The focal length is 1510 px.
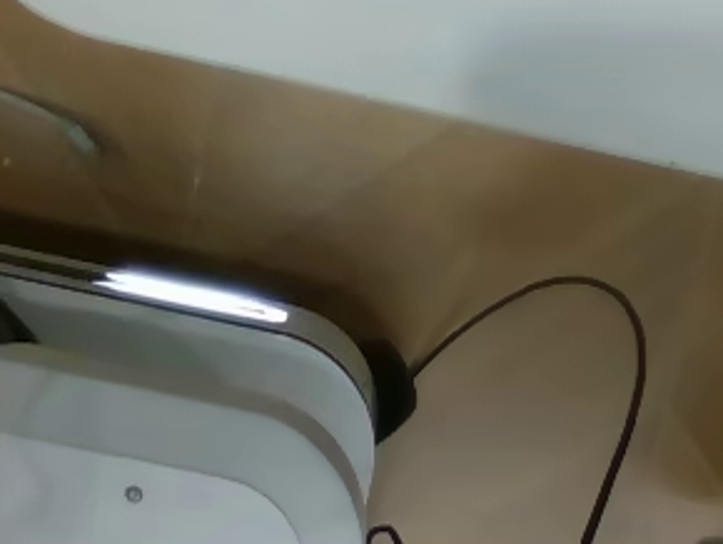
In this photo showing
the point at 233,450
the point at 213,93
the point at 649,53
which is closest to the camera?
the point at 649,53

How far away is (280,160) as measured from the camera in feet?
3.434

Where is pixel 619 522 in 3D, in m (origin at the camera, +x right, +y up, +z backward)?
(0.185, -0.180, -1.097)

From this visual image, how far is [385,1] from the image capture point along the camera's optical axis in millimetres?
371

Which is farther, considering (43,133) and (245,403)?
(43,133)

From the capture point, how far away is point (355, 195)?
3.446 ft

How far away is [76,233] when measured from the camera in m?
1.063

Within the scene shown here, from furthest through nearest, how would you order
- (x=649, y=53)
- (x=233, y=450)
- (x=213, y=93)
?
(x=213, y=93) → (x=233, y=450) → (x=649, y=53)

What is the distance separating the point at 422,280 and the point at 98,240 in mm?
229

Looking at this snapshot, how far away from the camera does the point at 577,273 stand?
106.0 cm

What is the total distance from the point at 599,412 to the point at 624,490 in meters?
0.060

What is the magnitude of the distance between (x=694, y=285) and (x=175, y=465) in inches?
20.21

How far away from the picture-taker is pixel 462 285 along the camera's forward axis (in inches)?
41.79

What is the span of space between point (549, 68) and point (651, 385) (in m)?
0.729

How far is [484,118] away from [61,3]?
0.109 metres

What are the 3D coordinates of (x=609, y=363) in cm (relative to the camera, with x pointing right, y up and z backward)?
(17.5, -6.4, -107.1)

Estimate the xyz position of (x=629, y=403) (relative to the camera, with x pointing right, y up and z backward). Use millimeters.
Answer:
(189, -93, -1077)

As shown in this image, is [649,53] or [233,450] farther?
[233,450]

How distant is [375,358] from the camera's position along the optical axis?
107.0cm

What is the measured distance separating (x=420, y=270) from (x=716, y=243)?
0.206 m

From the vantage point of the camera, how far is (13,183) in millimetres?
1057

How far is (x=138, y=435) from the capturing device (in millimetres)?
664

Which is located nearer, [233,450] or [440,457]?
[233,450]
